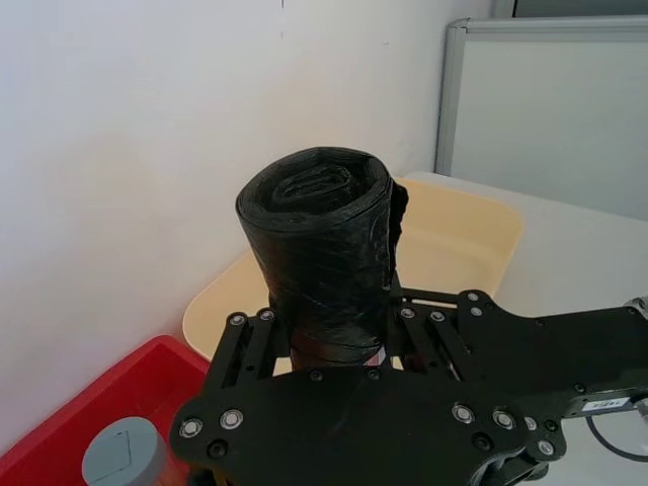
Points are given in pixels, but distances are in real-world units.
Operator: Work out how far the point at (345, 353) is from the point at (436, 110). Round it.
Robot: 88 centimetres
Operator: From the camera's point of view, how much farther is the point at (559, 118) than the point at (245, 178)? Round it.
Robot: 36 centimetres
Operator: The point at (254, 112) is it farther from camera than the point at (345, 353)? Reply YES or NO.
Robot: YES
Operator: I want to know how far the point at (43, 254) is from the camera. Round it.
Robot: 28 centimetres
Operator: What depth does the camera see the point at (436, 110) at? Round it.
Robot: 92 centimetres
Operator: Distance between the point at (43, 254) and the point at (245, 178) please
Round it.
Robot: 21 centimetres
